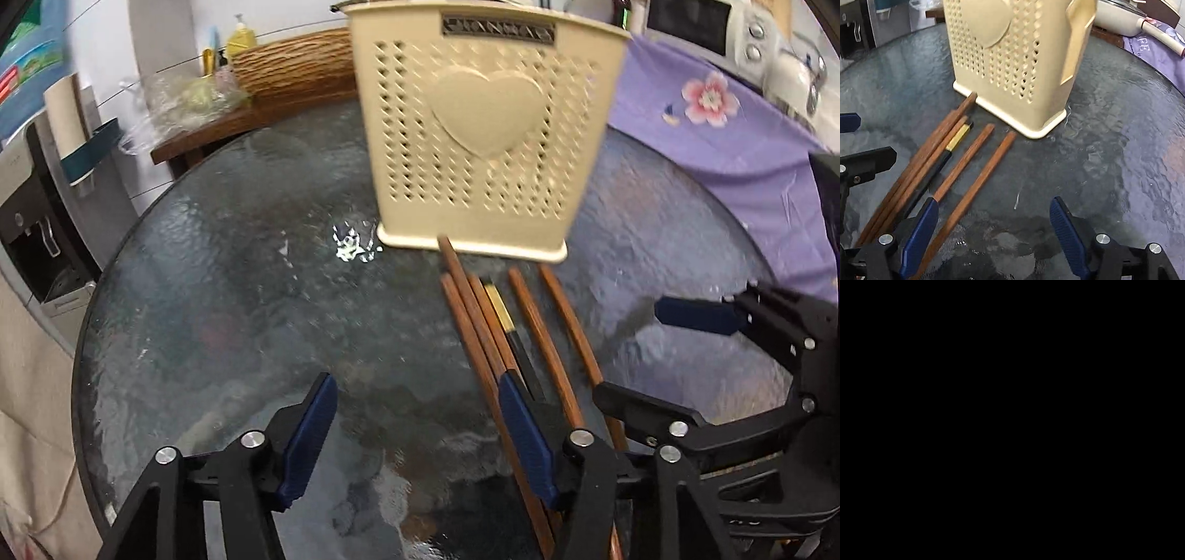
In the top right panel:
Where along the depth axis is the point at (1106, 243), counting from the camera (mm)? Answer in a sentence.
The point at (1106, 243) appears at a camera distance of 69 mm.

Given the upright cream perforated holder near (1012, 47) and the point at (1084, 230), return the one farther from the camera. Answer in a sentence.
Of the upright cream perforated holder near (1012, 47) and the point at (1084, 230), the one with the larger depth is the upright cream perforated holder near (1012, 47).

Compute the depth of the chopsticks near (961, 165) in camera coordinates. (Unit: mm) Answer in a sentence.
The chopsticks near (961, 165) appears at a camera distance of 150 mm.

